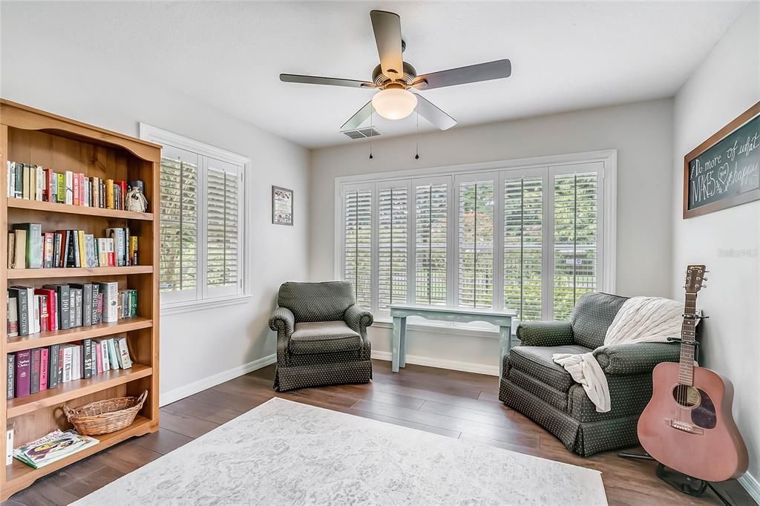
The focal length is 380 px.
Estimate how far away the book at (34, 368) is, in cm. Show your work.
Edge pixels: (35, 348), (34, 393)
Actual size ≈ 25.6 cm
Size in the image = √((35 − 34)² + (393 − 348)²) = 45 px
Distance = focal length × actual size ÷ size in the image = 380 × 25.6 ÷ 45 = 216.2 cm
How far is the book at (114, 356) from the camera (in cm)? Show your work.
Edge pixels: (110, 338), (116, 370)
Actual size ≈ 21.9 cm
Size in the image = √((116 − 110)² + (370 − 338)²) = 33 px
Distance = focal length × actual size ÷ size in the image = 380 × 21.9 ÷ 33 = 252.2 cm
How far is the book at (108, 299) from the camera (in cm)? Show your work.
Edge pixels: (108, 281), (111, 322)
Actual size ≈ 27.5 cm
Size in the image = √((111 − 108)² + (322 − 281)²) = 41 px
Distance = focal length × actual size ÷ size in the image = 380 × 27.5 ÷ 41 = 254.9 cm
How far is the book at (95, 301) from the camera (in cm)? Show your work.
Edge pixels: (96, 283), (95, 324)
Actual size ≈ 26.8 cm
Size in the image = √((96 − 95)² + (324 − 283)²) = 41 px
Distance = focal length × actual size ÷ size in the image = 380 × 26.8 ÷ 41 = 248.4 cm
